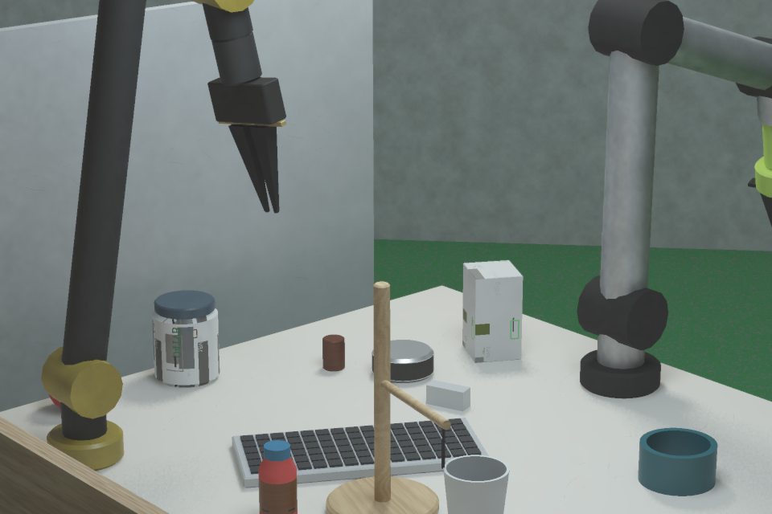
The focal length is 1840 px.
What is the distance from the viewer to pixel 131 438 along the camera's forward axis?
2328 millimetres

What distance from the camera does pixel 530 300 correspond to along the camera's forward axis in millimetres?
5049

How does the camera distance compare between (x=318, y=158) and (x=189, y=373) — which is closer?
(x=189, y=373)

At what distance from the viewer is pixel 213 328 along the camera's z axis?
2488 millimetres

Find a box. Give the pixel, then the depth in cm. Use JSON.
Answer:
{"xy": [492, 311], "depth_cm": 256.0}

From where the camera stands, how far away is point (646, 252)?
242.2 cm

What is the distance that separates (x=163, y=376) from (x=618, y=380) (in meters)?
0.61

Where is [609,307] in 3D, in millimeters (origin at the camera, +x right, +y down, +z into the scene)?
(296, 67, 2431)

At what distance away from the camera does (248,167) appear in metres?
2.34

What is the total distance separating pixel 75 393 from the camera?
219.5cm

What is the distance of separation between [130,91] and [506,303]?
2.200 ft

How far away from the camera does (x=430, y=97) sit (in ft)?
17.87

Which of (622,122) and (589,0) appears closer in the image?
(622,122)

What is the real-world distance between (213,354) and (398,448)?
14.30 inches

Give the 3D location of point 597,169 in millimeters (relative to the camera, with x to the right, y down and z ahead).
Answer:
(628, -261, 5457)

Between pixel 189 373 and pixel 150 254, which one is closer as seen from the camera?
pixel 189 373

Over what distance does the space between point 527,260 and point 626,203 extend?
300.4cm

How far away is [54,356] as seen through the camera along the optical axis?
7.354 ft

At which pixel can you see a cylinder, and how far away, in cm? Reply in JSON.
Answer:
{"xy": [334, 352], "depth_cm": 254.0}
